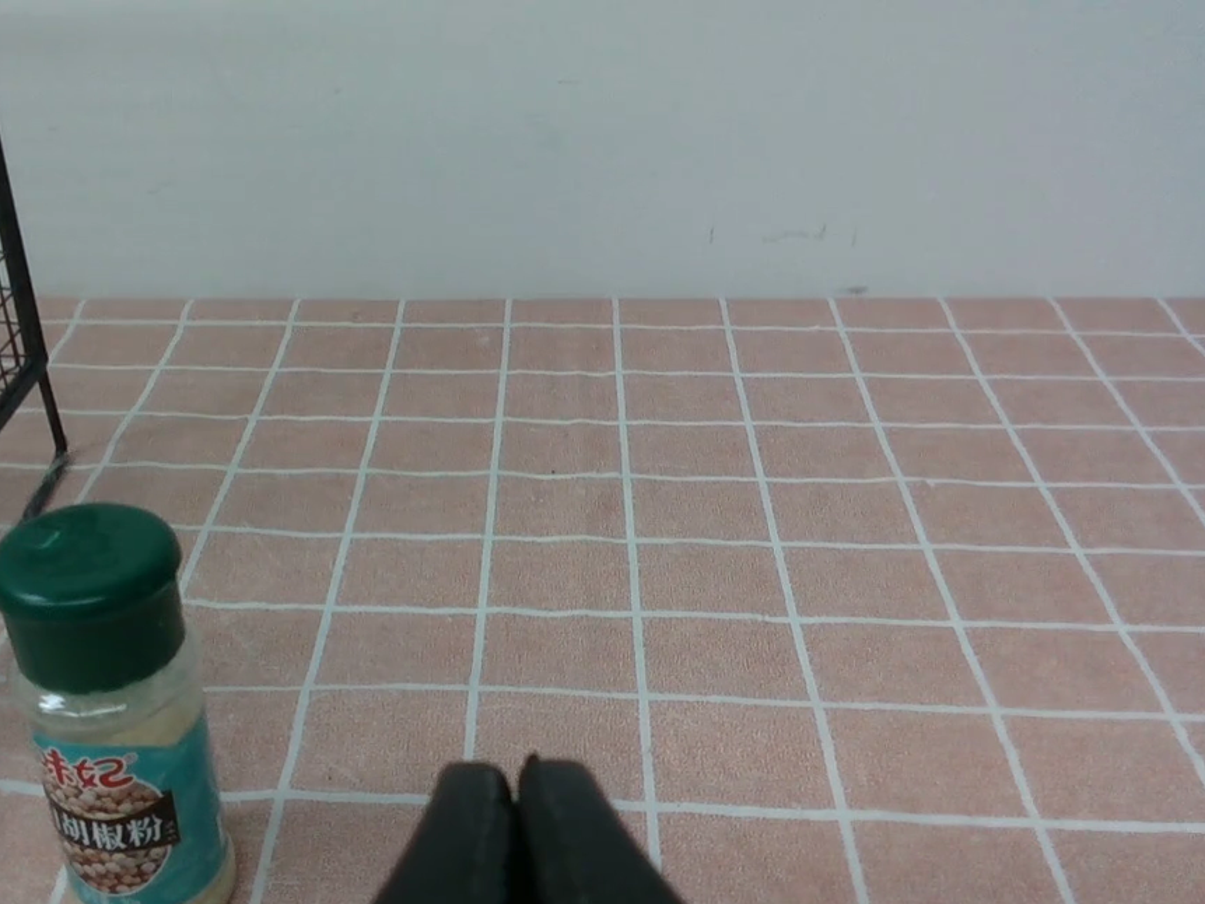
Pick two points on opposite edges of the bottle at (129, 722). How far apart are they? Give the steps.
Physical size ≈ 3.4 cm
Endpoints: (36, 748), (201, 703)
Apparent size = √((201 - 36)² + (748 - 703)²) = 171 px
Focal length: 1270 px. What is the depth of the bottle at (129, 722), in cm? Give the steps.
Depth = focal length × physical size / apparent size = 1270 × 3.4 / 171 = 25.3 cm
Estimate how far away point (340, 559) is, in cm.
43.0
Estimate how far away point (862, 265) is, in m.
0.580
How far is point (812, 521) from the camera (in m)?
0.439
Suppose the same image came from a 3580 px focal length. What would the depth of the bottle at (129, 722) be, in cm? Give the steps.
Depth = focal length × physical size / apparent size = 3580 × 3.4 / 171 = 71.2 cm
